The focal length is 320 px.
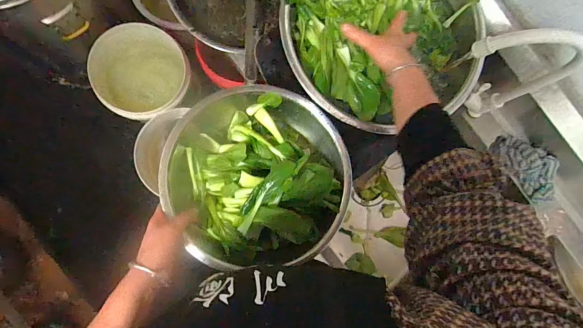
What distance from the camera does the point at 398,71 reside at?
47.6 cm

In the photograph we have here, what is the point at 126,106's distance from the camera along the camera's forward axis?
114.9 cm

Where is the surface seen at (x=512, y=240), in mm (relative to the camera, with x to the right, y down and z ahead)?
(198, 69, 283)

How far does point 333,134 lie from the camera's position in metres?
0.564

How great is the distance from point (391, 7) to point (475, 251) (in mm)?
496

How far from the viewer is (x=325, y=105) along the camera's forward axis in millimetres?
543

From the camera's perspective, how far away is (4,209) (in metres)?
1.082

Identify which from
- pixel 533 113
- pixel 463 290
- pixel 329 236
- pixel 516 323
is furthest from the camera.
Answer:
pixel 533 113

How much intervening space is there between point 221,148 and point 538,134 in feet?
2.303

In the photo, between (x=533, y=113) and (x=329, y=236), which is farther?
(x=533, y=113)

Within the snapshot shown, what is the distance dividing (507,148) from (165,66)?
1092 millimetres

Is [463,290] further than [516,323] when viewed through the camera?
Yes

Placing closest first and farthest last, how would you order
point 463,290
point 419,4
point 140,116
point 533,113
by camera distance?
point 463,290 → point 419,4 → point 533,113 → point 140,116

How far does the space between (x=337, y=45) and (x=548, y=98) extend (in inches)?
18.56

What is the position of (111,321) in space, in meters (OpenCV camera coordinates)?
(-0.229, 0.201, 0.402)

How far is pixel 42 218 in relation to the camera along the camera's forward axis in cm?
116.9

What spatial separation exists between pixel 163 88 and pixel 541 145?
1172 millimetres

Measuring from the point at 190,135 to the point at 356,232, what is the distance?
1.681 ft

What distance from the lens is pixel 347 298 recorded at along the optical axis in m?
0.592

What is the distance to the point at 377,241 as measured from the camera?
842mm

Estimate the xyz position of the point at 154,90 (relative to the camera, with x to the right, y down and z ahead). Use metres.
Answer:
(-0.508, -0.273, 1.173)

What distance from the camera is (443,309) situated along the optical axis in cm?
24.0

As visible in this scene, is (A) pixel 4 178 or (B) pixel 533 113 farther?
(A) pixel 4 178
